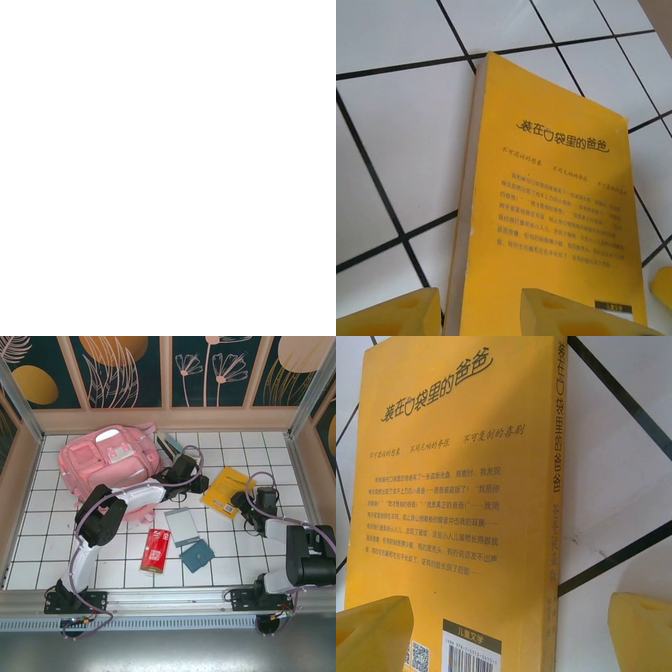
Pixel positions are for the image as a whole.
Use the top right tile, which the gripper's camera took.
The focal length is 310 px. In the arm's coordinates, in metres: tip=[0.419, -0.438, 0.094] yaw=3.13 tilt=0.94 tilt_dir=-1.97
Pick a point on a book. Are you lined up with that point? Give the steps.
Book: at (552, 228)
Where the gripper would land if lowered vertically: (409, 307)
Offset right in the image ≈ 0.082 m
Offset up in the image ≈ 0.047 m
Image right, in the arm's axes = (cos(yaw), sin(yaw)) = (cos(3.13), sin(3.13)) = (-1.000, 0.012)
Image up, in the arm's axes = (-sin(yaw), cos(yaw)) = (-0.012, -1.000)
Move = offset right * image right + offset up * image up = 0.082 * (-1.000, 0.012) + 0.047 * (-0.012, -1.000) = (-0.083, -0.046) m
New position = tip + move = (0.419, -0.438) + (-0.083, -0.046) = (0.336, -0.484) m
Distance to move = sqrt((-0.083)^2 + (-0.046)^2) = 0.095 m
Lined up (within 0.02 m)? 0.095 >= 0.02, so no
